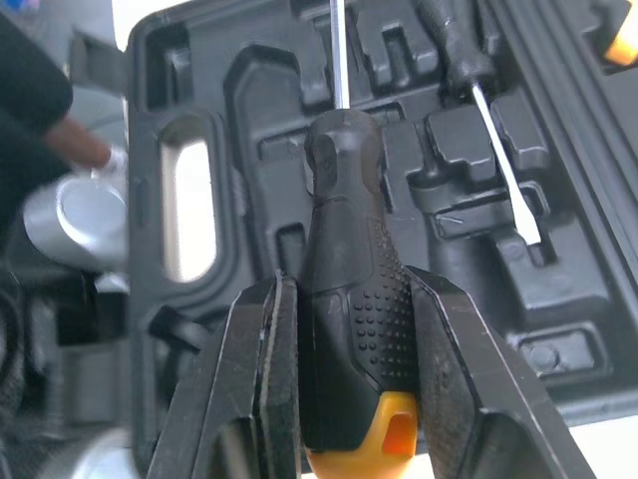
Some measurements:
1. What is the direct line distance between the surface at x=495, y=46 and the screwdriver at pixel x=343, y=201? Reply in plain English.
It's about 5.1 inches.
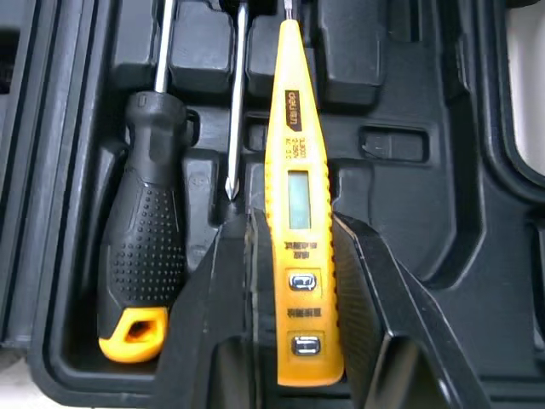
2. What is the direct line distance between the surface at x=187, y=256 and the black screwdriver at pixel x=140, y=247? Reply in plain English.
It's about 0.6 inches.
